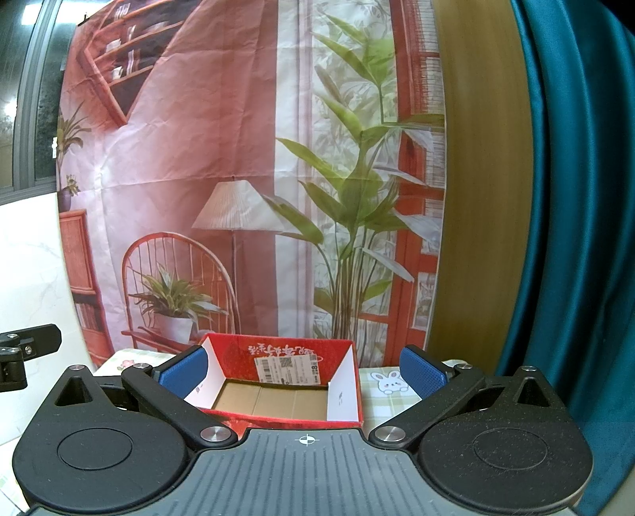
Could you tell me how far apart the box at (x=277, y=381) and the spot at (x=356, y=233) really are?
369mm.
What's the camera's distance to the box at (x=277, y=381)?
605mm.
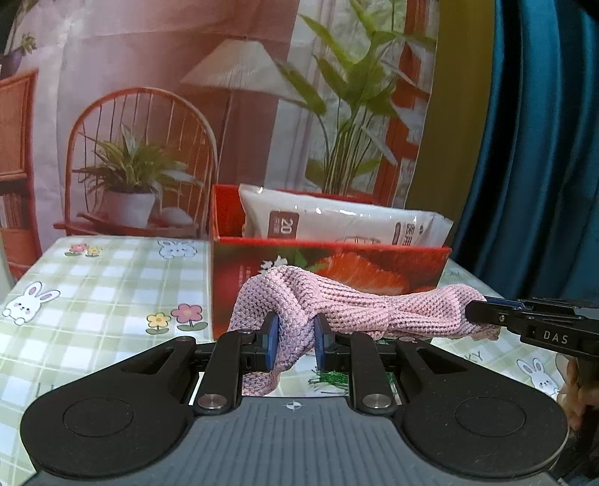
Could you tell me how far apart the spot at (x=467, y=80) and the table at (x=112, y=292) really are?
1010mm.
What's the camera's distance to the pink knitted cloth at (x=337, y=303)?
155mm.
